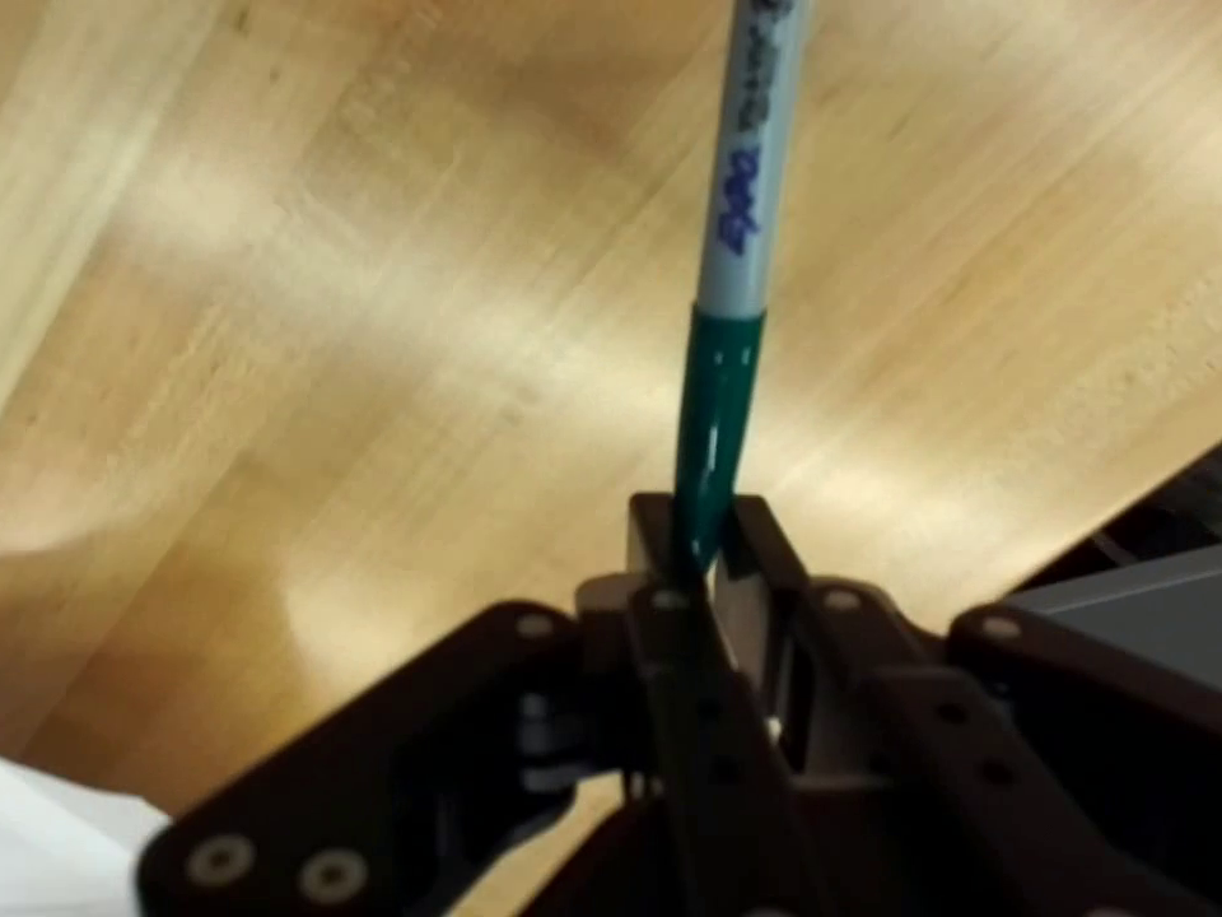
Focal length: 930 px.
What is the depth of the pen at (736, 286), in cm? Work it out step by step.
Actual size ≈ 1.0 cm
Edge pixels: (699, 281), (766, 291)
Apparent size = √((766 - 699)² + (291 - 281)²) = 68 px
Distance = focal length × actual size / apparent size = 930 × 1.0 / 68 = 13.7 cm
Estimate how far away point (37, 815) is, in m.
0.26
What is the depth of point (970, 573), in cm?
27.2
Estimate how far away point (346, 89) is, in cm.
18.8
